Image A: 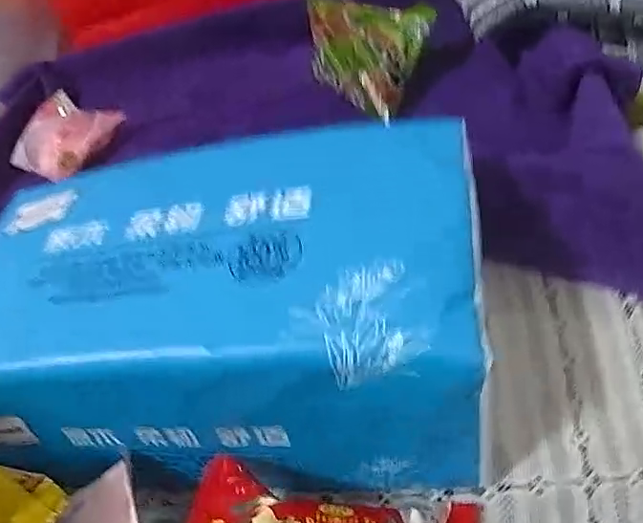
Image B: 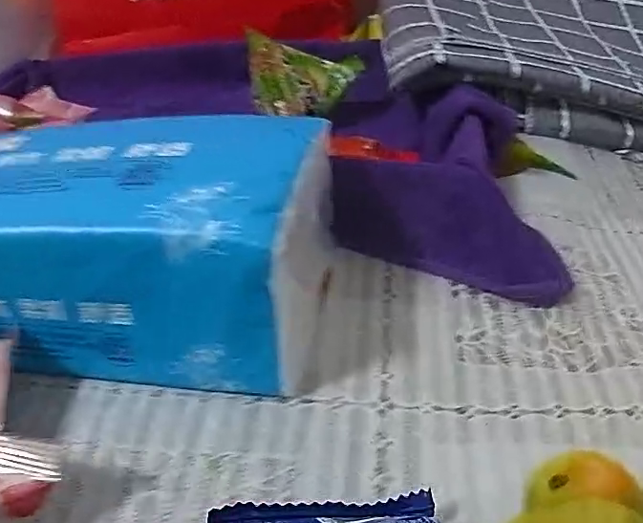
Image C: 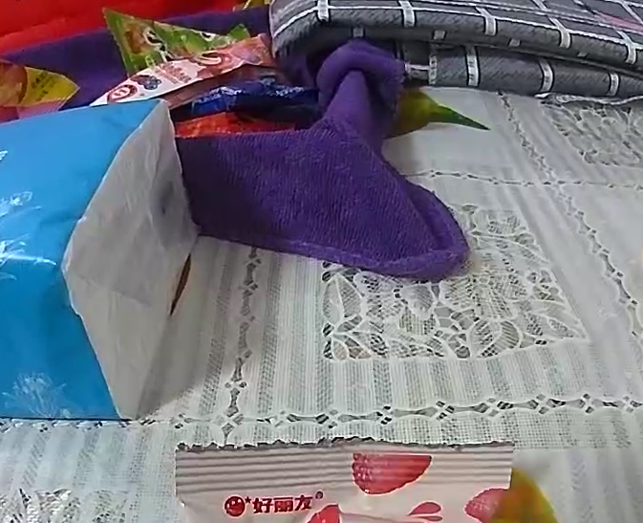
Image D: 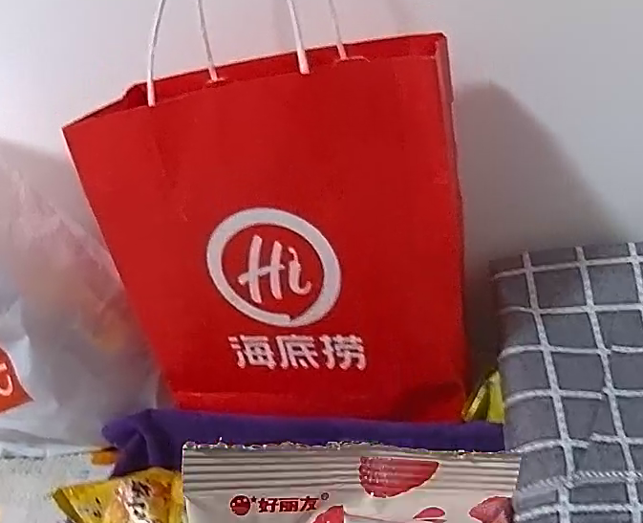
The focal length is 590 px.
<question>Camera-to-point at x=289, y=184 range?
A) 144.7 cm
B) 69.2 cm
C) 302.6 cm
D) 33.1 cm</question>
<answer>D) 33.1 cm</answer>
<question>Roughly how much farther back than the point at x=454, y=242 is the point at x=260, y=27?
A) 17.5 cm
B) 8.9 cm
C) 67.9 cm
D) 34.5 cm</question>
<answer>B) 8.9 cm</answer>
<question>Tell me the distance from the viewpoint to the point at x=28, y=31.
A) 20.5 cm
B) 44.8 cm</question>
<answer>B) 44.8 cm</answer>
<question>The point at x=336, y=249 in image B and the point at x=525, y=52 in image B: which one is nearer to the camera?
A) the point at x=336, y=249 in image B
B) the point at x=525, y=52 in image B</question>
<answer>A) the point at x=336, y=249 in image B</answer>
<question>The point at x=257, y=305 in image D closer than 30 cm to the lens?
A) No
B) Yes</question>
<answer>A) No</answer>
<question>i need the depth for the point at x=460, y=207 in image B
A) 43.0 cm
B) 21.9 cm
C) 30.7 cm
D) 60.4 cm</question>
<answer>B) 21.9 cm</answer>
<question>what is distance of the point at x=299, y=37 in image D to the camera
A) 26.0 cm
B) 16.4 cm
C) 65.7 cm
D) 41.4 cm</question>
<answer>D) 41.4 cm</answer>
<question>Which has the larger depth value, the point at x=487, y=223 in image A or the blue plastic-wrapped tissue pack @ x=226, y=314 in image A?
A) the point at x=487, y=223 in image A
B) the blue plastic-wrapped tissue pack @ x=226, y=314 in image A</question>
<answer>A) the point at x=487, y=223 in image A</answer>
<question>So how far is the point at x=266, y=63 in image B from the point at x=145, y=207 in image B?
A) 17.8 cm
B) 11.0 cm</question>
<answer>A) 17.8 cm</answer>
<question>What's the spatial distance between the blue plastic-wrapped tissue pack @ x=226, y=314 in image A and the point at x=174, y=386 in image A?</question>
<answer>2.0 cm</answer>
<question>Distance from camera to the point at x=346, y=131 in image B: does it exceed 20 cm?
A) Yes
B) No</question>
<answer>A) Yes</answer>
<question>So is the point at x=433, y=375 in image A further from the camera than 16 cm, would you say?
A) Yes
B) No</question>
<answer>B) No</answer>
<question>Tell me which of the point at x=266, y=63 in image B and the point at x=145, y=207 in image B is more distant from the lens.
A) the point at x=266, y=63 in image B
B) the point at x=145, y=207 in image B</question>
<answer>A) the point at x=266, y=63 in image B</answer>
